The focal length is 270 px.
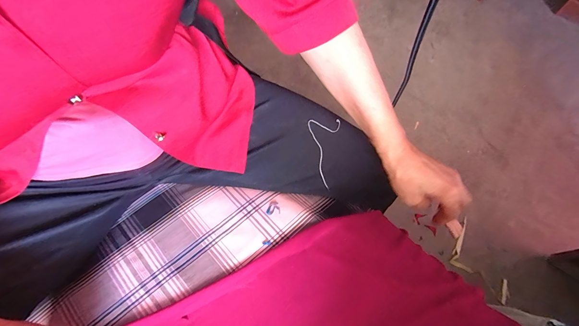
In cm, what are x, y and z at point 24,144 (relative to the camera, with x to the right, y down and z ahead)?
(-25.1, -1.8, 25.5)

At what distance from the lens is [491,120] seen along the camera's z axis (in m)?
1.173

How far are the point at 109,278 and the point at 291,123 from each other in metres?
0.329

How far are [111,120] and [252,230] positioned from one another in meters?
0.227

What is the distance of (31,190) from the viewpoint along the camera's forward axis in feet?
0.981

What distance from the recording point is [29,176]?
27.0 cm

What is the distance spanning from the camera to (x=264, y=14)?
1.002 feet

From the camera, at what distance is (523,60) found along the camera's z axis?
983 millimetres

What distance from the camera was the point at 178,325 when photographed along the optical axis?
336 millimetres

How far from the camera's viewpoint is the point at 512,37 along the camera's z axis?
3.289ft

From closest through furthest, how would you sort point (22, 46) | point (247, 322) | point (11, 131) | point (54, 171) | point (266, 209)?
point (22, 46), point (11, 131), point (54, 171), point (247, 322), point (266, 209)

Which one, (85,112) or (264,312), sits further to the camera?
(264,312)

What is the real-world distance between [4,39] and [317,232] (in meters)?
0.356

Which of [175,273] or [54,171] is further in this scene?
[175,273]

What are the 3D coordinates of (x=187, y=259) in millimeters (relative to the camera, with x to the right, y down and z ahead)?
(-142, 135, 376)

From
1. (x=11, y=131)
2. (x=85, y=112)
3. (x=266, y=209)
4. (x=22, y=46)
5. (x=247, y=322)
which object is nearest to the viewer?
(x=22, y=46)

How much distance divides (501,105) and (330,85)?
3.753 ft

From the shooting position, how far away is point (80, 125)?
25.3 centimetres

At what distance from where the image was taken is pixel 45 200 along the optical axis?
1.017 feet

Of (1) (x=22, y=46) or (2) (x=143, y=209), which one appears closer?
(1) (x=22, y=46)

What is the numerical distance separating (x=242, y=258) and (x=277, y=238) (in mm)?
56

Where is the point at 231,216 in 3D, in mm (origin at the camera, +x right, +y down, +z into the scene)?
(-88, 80, 407)

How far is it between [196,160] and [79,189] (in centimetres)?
13.7
